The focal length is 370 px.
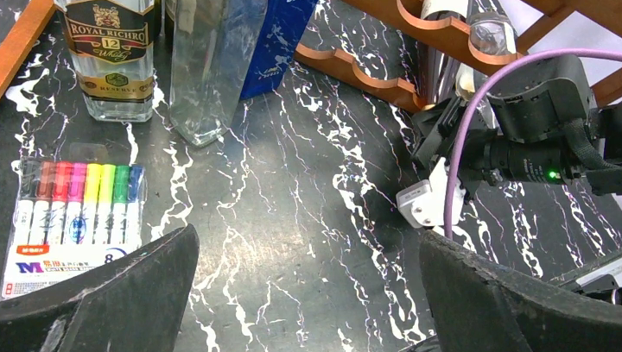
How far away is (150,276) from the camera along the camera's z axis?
0.345 feet

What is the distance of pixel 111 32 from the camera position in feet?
0.934

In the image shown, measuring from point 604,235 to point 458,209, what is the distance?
1.252ft

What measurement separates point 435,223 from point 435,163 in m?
0.064

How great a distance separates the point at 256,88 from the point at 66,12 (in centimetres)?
21.9

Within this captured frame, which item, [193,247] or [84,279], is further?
[193,247]

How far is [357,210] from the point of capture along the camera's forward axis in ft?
1.495

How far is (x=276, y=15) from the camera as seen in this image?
354 millimetres

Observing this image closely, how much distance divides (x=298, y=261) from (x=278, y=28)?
24.1cm

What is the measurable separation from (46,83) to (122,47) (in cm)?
14.8

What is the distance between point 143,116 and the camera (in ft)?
1.300

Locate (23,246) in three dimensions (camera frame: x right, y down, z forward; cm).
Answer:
(-24.0, 5.9, 30.8)

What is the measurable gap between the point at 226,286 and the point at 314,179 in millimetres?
163

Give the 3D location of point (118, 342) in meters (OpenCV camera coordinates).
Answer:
(-0.046, 0.040, 0.088)

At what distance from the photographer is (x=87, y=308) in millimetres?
76

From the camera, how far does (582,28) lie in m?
0.707

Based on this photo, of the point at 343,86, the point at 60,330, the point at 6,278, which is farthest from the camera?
the point at 343,86

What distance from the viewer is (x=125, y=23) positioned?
27.9cm

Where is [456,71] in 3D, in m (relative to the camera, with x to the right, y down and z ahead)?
(0.216, -0.156, 0.557)

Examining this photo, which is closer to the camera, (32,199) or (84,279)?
(84,279)

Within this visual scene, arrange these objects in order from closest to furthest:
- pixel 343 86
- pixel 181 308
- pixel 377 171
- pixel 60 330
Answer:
pixel 60 330, pixel 181 308, pixel 377 171, pixel 343 86

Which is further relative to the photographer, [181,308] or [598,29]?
[598,29]

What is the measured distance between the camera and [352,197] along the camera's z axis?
1.512 feet
